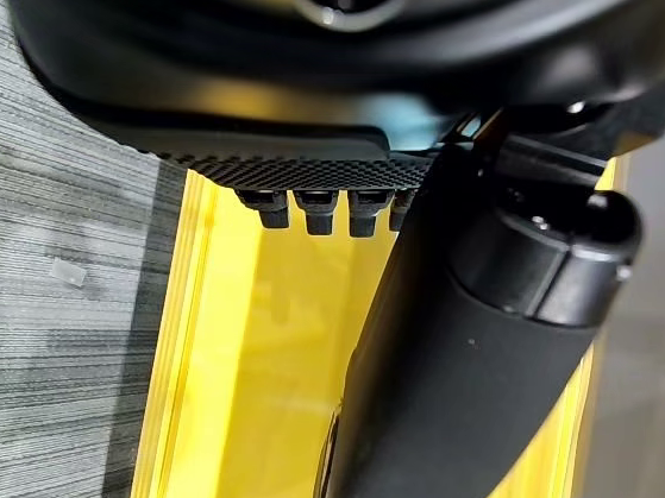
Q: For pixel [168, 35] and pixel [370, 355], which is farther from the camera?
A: Pixel [370, 355].
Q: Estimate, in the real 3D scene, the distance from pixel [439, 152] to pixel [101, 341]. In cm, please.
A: 67.9 centimetres.
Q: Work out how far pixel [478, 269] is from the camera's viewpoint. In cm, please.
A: 6.4 centimetres.
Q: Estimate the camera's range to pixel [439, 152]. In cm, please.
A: 7.1 centimetres.
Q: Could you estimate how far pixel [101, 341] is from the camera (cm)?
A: 59.7 centimetres.
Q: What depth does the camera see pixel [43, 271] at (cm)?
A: 52.9 centimetres.
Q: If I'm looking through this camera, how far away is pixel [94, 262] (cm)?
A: 57.5 centimetres.
